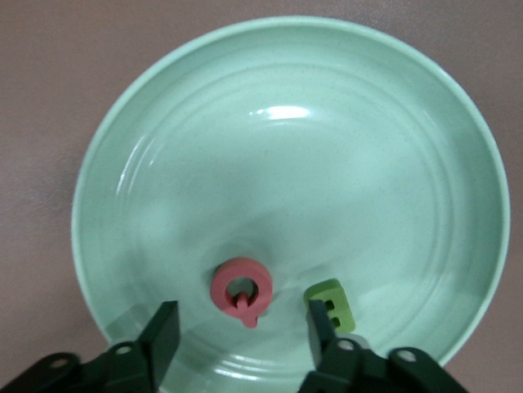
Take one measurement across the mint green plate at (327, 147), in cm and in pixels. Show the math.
Real span ≈ 19.2 cm
Edges: (72, 244), (502, 163)
Span in pixels = √((502 - 72)² + (244 - 163)²) = 438 px
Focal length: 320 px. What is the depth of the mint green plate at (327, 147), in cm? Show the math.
Depth = focal length · real span / span in pixels = 320 · 19.2 / 438 = 14.0 cm
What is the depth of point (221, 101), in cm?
14.7
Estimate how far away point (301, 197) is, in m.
0.162
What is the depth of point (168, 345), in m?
0.138
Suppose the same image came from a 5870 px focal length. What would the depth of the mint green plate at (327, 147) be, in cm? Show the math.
Depth = focal length · real span / span in pixels = 5870 · 19.2 / 438 = 257.3 cm
